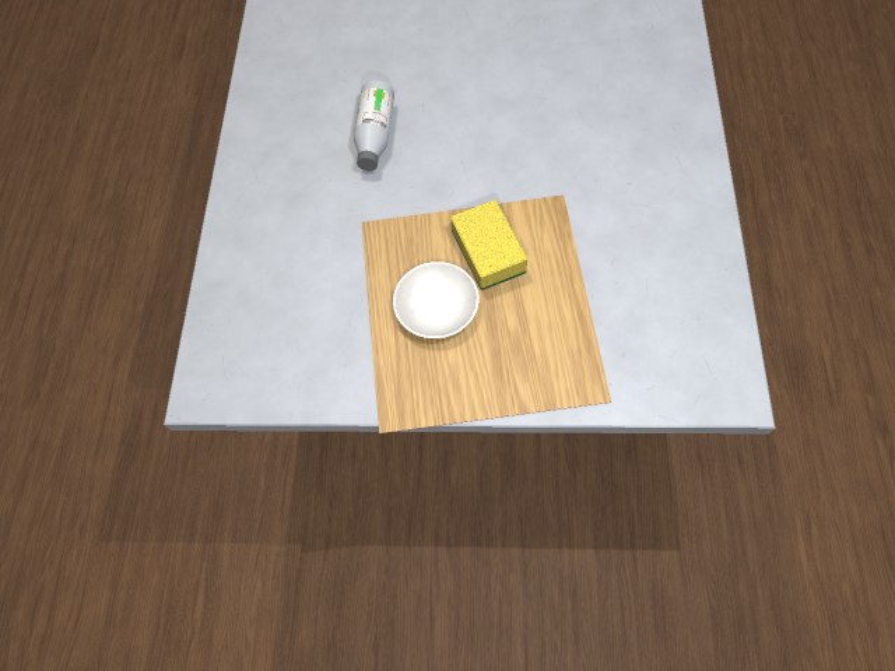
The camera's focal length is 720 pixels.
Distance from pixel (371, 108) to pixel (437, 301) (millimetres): 314 millimetres
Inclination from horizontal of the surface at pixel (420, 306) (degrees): 1 deg
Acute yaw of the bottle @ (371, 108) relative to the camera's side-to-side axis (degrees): 86 deg
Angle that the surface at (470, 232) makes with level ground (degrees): 0 deg
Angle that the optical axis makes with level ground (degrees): 65 deg
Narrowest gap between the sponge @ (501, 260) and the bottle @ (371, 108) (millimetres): 147 millimetres
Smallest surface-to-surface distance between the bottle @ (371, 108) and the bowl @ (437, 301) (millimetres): 179 millimetres
